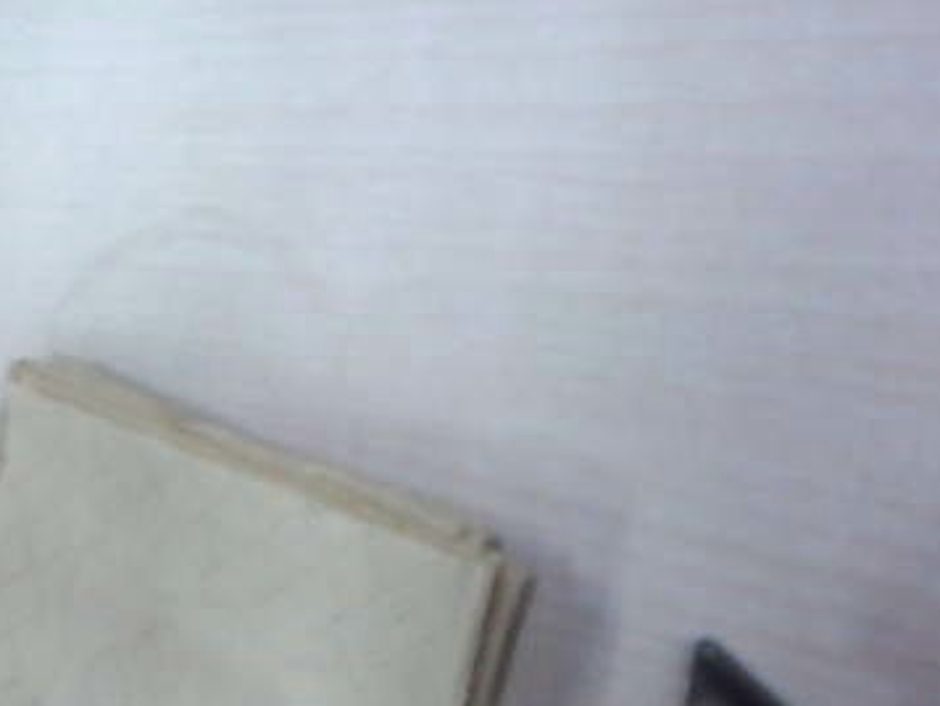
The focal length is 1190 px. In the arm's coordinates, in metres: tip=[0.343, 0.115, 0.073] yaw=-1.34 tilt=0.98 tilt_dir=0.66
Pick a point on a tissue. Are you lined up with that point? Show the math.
Tissue: at (235, 633)
Going straight down, the gripper lands at: (398, 653)
Gap right in the picture ≈ -0.021 m
Gap up in the picture ≈ 0.002 m
Picture right, in the arm's axes = (cos(yaw), sin(yaw)) = (cos(-1.34), sin(-1.34)) = (0.229, -0.973)
Picture up, in the arm's axes = (-sin(yaw), cos(yaw)) = (0.973, 0.229)
Move = gap right × picture right + gap up × picture up = -0.021 × (0.229, -0.973) + 0.002 × (0.973, 0.229) = (-0.003, 0.021) m
Goal = tip + move = (0.343, 0.115) + (-0.003, 0.021) = (0.340, 0.136) m
Distance to move = √((-0.003)² + 0.021²) = 0.021 m
Lined up (within 0.02 m)? 0.021 ≥ 0.02, so no
